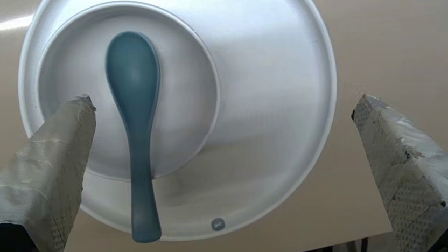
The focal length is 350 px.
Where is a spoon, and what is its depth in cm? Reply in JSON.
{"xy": [133, 75], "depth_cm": 25.7}
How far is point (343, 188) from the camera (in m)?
0.325
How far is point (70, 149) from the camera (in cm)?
10.6
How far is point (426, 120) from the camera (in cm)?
31.5
